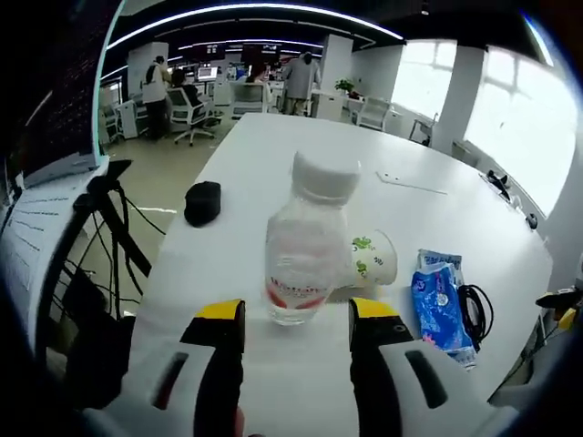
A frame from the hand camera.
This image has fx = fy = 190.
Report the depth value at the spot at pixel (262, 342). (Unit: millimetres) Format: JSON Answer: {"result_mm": 165}
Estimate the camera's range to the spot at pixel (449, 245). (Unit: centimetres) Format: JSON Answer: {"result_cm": 31.5}
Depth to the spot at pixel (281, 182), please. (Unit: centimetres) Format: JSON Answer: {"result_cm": 38.7}
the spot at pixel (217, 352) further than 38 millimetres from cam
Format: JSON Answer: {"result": true}
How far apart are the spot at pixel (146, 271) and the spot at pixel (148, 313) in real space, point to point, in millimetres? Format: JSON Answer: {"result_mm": 279}
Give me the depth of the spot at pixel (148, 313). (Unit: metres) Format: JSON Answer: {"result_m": 0.154}
